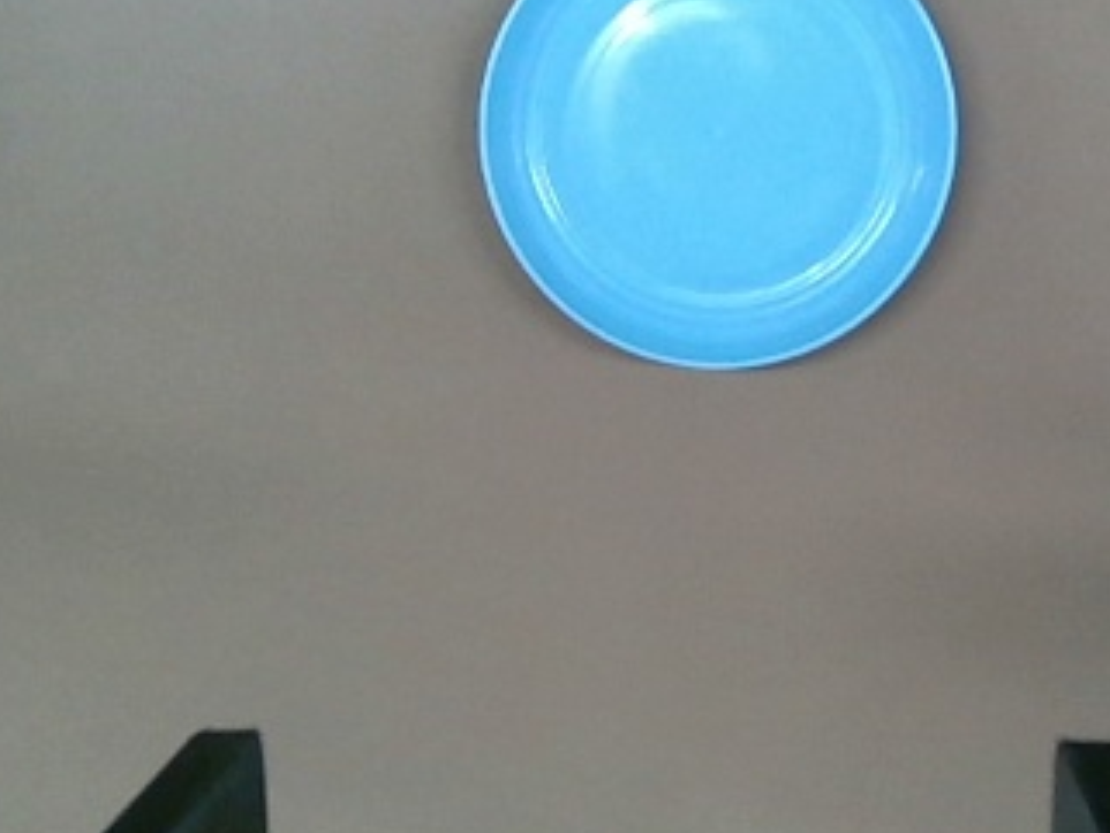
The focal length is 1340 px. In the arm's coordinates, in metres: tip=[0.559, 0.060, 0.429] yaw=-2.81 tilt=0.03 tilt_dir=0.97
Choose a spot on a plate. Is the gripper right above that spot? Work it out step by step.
Plate: pixel (717, 91)
Spot straight below the gripper: (748, 286)
Error right in the picture ≈ -0.012 m
Error up in the picture ≈ 0.085 m
Picture right, in the arm's axes = (cos(yaw), sin(yaw)) = (cos(-2.81), sin(-2.81)) = (-0.946, -0.326)
Picture up, in the arm's axes = (-sin(yaw), cos(yaw)) = (0.326, -0.946)
Move = error right · picture right + error up · picture up = -0.012 · (-0.946, -0.326) + 0.085 · (0.326, -0.946) = (0.039, -0.076) m
Target = tip + move = (0.559, 0.060) + (0.039, -0.076) = (0.598, -0.016) m
Distance to move = √(0.039² + (-0.076)²) = 0.085 m
Lined up (within 0.02 m)? 0.085 ≥ 0.02, so no
